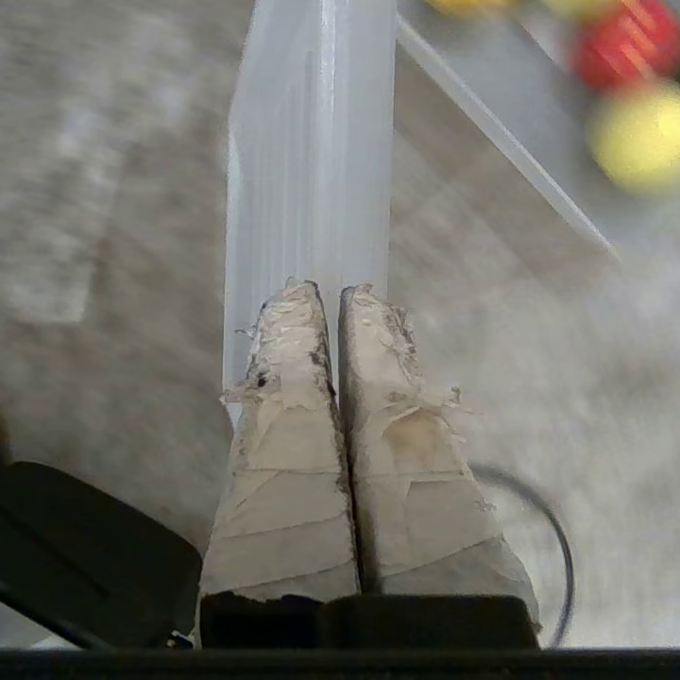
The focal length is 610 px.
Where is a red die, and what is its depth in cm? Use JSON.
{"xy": [629, 53], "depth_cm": 38.4}
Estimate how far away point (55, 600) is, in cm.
30.3
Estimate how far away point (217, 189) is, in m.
0.474
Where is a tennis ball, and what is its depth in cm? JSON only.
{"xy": [650, 128], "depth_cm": 39.1}
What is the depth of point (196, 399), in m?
0.518
